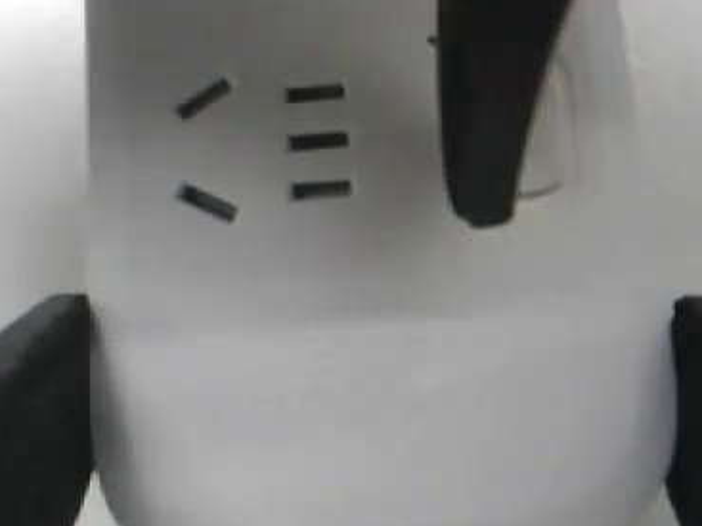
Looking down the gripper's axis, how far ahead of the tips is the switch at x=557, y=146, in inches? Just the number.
0.2

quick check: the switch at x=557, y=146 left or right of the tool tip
right

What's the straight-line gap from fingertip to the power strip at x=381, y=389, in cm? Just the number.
1.3

